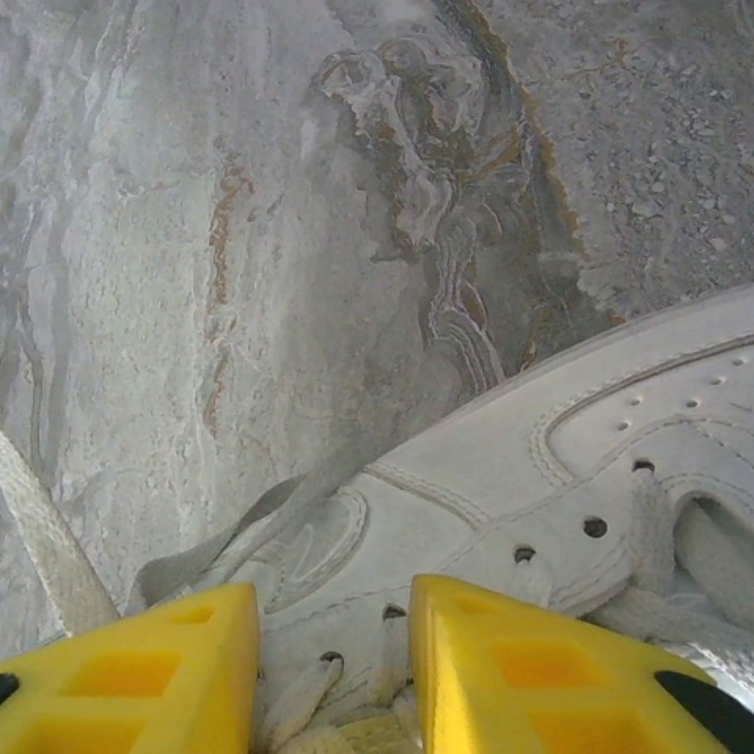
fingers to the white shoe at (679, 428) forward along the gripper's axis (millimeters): 23
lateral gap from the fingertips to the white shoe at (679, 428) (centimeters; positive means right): 6.0
